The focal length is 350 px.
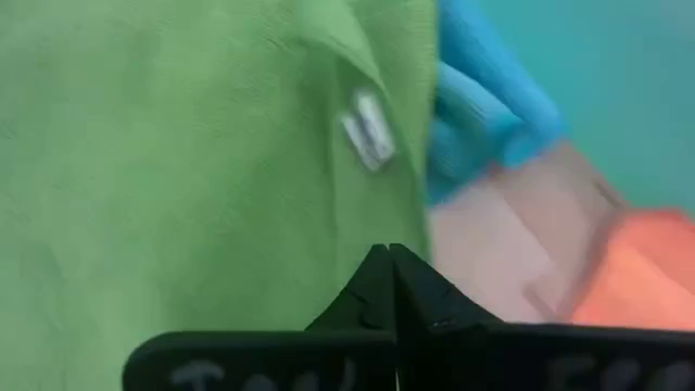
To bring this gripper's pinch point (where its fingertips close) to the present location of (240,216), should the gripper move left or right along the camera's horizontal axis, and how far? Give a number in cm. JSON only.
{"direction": "left", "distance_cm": 5.5}

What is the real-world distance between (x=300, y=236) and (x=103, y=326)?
8.1 cm

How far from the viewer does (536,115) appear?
146 millimetres

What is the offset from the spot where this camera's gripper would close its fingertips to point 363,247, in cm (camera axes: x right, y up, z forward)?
(-0.5, -0.1, 3.0)

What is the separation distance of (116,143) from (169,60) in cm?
4.4

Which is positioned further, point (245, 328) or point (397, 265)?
point (245, 328)

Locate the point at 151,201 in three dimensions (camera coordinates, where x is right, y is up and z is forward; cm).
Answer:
(-8.1, -0.2, 14.3)

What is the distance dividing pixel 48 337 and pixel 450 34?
0.663 ft

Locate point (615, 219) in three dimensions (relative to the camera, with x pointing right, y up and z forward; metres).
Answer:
(0.124, -0.011, 0.163)

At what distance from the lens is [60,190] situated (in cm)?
14.1

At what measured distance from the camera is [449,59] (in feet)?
0.514

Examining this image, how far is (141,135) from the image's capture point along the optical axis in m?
0.149

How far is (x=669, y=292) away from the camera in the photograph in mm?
145

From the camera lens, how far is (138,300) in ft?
0.440

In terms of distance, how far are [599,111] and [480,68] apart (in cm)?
7.5

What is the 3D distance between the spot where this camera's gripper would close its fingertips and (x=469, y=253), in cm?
6.1

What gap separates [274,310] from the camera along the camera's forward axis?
13.7 centimetres

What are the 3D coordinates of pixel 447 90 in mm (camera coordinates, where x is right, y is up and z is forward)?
(36, 40, 130)

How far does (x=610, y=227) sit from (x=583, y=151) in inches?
1.50

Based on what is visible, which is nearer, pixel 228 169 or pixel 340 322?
pixel 340 322

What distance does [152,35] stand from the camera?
0.161 m

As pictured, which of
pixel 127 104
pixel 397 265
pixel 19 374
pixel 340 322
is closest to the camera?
pixel 340 322

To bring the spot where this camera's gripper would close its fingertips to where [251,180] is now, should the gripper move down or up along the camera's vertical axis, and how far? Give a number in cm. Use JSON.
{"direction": "up", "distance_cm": 2.5}

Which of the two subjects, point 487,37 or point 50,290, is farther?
point 487,37

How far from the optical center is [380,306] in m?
0.067

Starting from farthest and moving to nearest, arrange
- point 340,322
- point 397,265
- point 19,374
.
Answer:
1. point 19,374
2. point 397,265
3. point 340,322

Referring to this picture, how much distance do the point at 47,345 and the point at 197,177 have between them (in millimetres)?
81
